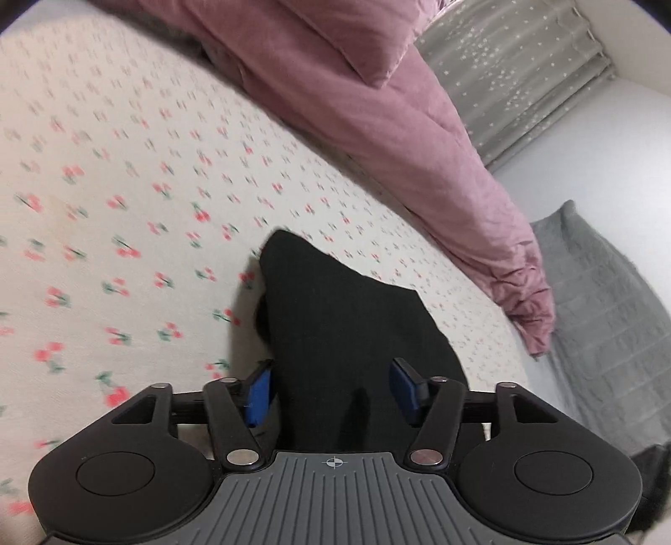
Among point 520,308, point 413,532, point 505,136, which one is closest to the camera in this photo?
point 413,532

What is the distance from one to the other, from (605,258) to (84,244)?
1828 millimetres

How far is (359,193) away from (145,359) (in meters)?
0.45

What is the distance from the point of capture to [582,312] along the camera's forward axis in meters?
1.12

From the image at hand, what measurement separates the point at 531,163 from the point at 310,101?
2.32 metres

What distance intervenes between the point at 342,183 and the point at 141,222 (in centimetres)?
34.8

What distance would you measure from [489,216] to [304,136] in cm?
45.8

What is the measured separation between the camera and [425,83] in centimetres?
55.1

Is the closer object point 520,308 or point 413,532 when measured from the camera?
point 413,532

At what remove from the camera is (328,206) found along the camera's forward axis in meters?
0.39

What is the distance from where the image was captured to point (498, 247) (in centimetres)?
71.9

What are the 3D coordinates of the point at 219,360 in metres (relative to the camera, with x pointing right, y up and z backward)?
(-0.067, -0.041, -0.166)

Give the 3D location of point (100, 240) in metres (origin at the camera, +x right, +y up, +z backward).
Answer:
(-0.139, 0.028, -0.143)

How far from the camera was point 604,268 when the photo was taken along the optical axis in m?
1.13

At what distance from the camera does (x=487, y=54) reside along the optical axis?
1.61 metres

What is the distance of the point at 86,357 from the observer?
0.11 m

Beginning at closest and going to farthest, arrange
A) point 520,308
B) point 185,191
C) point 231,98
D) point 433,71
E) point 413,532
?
1. point 413,532
2. point 185,191
3. point 231,98
4. point 520,308
5. point 433,71

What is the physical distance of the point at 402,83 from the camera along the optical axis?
507 mm

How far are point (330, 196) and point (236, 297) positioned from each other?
24.9 centimetres

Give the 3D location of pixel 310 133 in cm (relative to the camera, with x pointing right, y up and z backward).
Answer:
(-4.8, 27.9, -51.3)

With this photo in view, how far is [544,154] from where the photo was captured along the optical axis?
1.91m

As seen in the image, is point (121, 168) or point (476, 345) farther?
point (476, 345)

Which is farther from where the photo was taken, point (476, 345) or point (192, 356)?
point (476, 345)
